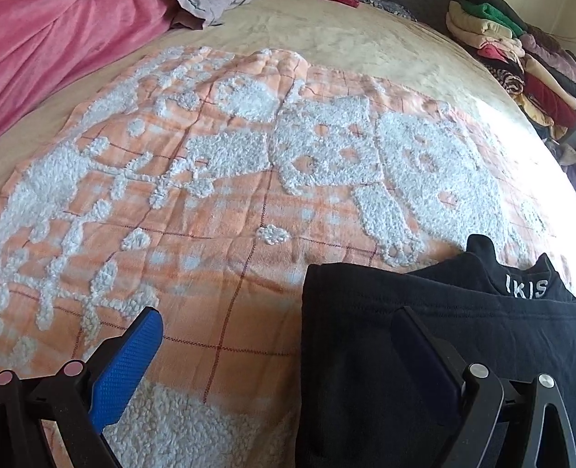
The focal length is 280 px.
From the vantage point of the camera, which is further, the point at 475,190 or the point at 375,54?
the point at 375,54

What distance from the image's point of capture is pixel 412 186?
9.51 inches

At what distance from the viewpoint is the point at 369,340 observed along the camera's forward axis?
4.86 inches

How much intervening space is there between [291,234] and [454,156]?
0.828 ft

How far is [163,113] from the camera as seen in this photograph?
0.222 meters

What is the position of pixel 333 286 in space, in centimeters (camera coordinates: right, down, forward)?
(2.0, 2.3, 12.5)

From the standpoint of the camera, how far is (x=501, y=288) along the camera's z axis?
0.594 ft

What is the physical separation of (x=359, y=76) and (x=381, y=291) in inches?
14.33

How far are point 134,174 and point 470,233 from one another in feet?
0.983

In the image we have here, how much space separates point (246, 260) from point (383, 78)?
1.268ft

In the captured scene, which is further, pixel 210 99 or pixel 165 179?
pixel 210 99

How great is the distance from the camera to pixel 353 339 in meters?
0.123

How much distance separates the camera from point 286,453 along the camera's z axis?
0.366 feet

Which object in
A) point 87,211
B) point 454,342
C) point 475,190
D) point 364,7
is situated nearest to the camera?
point 454,342

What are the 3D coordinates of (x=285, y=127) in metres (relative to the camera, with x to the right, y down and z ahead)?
(-0.002, -0.100, 0.252)

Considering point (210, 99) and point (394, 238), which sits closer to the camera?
point (394, 238)

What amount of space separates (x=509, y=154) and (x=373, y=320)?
48.6 centimetres

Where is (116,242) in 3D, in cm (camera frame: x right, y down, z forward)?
(-10.8, 0.5, 15.4)

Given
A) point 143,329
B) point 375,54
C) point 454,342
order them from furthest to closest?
point 375,54, point 454,342, point 143,329

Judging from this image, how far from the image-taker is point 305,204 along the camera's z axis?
20.2 centimetres

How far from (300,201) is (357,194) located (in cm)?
5.0

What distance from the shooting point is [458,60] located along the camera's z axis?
0.742 metres

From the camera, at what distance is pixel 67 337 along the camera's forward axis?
0.376ft
